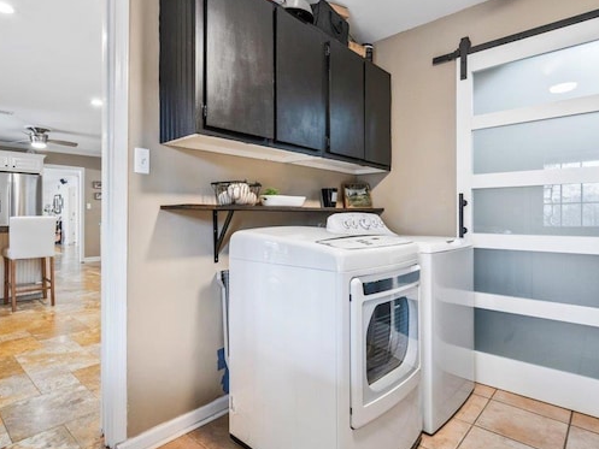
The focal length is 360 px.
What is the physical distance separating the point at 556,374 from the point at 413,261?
1349 mm

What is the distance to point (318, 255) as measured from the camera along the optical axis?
1.31 metres

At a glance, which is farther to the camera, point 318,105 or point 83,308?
point 83,308

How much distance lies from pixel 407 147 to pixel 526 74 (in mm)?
825

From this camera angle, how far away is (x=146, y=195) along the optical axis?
5.20ft

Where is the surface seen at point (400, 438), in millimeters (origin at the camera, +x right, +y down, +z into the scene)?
(417, 897, 1562)

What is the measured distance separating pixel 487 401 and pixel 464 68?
2.12m

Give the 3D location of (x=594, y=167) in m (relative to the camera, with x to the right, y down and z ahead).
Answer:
(1.63, -0.32, 2.10)

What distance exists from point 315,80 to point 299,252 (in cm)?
114

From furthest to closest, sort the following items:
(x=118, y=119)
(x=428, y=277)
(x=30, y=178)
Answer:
(x=30, y=178)
(x=428, y=277)
(x=118, y=119)

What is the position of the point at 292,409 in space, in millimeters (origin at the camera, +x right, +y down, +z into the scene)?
(-34, 725, 1422)

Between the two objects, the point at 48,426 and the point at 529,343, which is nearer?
the point at 48,426

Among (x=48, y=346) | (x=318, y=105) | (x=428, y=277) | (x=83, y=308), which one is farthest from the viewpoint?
(x=83, y=308)

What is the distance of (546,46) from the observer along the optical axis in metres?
2.20

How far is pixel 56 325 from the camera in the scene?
314 cm

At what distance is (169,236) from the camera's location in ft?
5.53

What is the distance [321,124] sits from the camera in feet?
6.85

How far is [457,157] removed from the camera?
8.27ft

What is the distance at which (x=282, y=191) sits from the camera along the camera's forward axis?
7.83 ft

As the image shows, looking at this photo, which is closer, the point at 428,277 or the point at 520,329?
the point at 428,277

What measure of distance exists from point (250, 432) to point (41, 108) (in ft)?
15.1

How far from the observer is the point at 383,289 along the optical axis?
1409 millimetres

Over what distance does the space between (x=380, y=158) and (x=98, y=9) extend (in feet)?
7.24
